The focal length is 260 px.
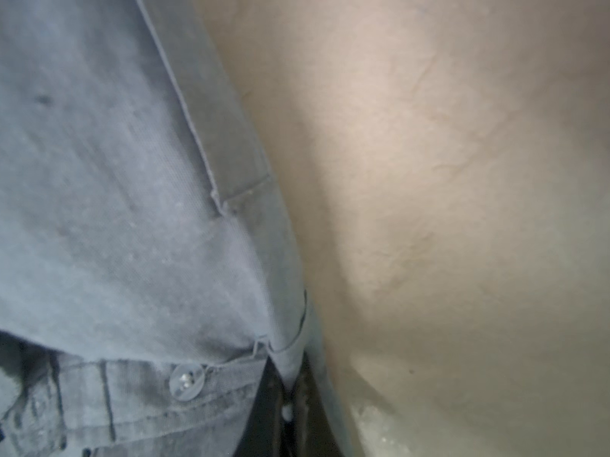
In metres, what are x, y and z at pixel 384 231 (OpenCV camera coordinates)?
(0.026, 0.001, 0.087)

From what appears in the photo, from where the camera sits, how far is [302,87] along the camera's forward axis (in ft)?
0.281

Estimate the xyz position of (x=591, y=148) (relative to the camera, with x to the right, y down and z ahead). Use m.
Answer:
(0.075, -0.020, 0.073)

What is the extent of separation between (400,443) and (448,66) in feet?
0.387

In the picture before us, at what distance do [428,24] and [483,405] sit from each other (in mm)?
112

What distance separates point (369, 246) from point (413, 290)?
19mm

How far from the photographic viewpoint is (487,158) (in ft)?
0.256

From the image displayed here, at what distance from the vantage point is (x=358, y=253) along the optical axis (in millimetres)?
90

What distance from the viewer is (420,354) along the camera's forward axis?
9.0 centimetres

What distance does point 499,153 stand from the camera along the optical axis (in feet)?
0.254

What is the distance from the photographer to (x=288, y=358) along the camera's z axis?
0.275ft

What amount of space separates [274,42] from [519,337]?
11.6cm

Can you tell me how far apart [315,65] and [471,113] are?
49 millimetres

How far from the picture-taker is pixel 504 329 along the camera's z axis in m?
0.083

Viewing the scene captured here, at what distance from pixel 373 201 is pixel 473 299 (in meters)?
0.042

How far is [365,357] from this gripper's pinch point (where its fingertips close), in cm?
3.0

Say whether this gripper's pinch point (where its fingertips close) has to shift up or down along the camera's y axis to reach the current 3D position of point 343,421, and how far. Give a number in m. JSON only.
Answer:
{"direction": "down", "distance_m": 0.019}

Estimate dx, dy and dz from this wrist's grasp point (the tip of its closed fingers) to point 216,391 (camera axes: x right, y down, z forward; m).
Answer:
(-0.028, 0.013, 0.008)

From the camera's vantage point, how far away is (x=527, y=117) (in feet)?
0.246

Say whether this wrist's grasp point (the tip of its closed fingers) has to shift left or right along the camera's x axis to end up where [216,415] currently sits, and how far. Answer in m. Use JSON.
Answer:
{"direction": "left", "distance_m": 0.028}

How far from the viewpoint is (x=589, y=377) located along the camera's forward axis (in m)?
0.079

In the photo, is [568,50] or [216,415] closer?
[568,50]

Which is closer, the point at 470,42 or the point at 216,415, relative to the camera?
the point at 470,42

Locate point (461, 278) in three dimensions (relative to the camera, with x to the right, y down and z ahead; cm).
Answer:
(4.8, 1.5, 8.4)
